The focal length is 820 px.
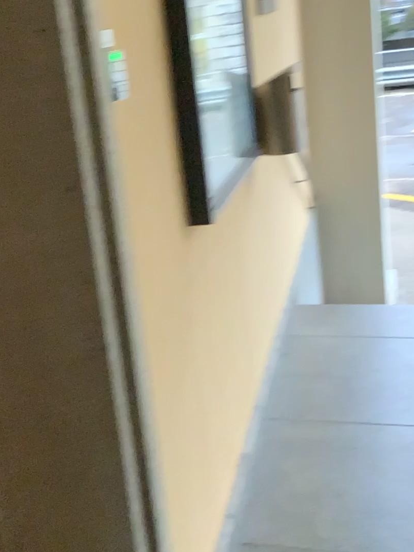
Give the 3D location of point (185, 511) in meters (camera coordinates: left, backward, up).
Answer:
(0.05, -1.83, -0.51)

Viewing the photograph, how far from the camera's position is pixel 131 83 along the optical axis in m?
1.55

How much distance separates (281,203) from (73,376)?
2098 mm

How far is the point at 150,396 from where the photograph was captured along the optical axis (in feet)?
4.61

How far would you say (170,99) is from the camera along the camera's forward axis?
5.86ft

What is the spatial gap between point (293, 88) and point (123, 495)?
1989 millimetres

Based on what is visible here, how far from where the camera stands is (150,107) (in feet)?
5.39

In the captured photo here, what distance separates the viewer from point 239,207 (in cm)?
253

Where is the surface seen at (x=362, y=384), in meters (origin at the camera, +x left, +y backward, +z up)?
(-0.57, -3.06, -0.39)

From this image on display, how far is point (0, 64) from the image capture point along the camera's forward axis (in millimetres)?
1160

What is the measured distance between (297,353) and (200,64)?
1.70 metres

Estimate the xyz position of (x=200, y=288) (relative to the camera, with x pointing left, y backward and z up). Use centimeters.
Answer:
(2, -200, -3)

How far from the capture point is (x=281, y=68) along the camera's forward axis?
116 inches

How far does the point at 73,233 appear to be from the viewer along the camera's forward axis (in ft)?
4.06

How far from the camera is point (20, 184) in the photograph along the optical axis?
122 cm
